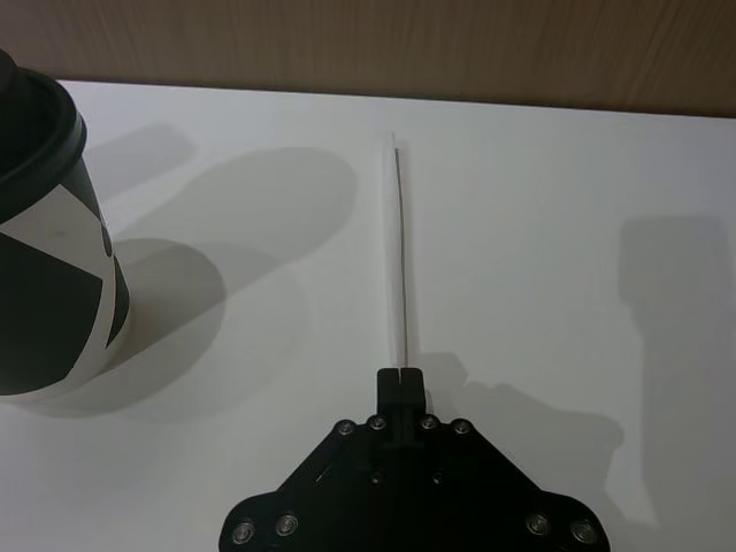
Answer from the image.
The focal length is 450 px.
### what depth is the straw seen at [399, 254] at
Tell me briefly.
About 230 mm from the camera.

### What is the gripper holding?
A thin white stick, like a wrapped straw.

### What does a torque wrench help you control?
It helps you control how tightly a bolt or nut is turned.

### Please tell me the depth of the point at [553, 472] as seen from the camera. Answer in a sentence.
I'd say 163 mm.

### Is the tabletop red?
No, the tabletop is white.

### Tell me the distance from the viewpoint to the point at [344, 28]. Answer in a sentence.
It's 307 mm away.

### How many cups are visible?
Just one.

